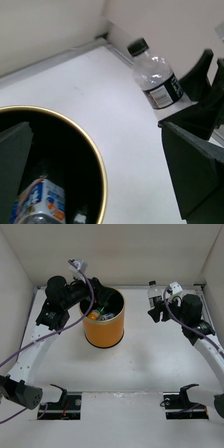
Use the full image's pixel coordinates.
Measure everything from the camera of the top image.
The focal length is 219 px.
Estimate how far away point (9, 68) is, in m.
0.690
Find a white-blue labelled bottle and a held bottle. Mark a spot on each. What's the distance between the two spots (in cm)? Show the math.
White-blue labelled bottle: at (38, 203), depth ~ 31.2 cm
Held bottle: at (155, 80), depth ~ 32.8 cm
Gap across the image ~ 24.7 cm
Depth gap = 32.8 - 31.2 = 1.6 cm
Total distance = sqrt(gap across the image**2 + depth gap**2) = sqrt(24.7**2 + 1.6**2) = 24.8 cm
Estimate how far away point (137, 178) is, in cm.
58.7
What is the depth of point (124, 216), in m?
0.517
